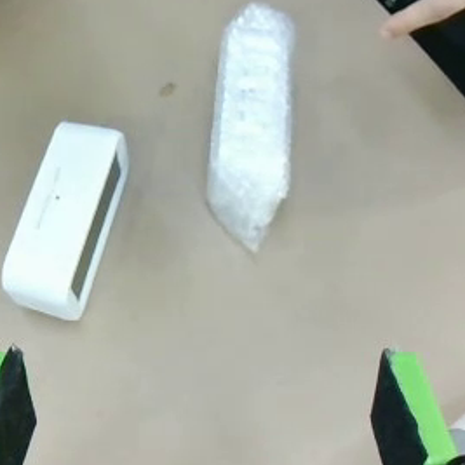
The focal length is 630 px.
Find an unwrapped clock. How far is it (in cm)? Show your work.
Location: (65, 216)
Opposite edges: (36, 311), (97, 126)
Size in pixels = sqrt((97 - 36)**2 + (311 - 126)**2) = 195 px
True size ~ 13.8 cm
Depth = focal length * true size / size in pixels = 630 * 13.8 / 195 = 44.6 cm
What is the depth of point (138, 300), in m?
0.471
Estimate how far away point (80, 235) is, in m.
0.417
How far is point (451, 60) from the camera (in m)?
0.633
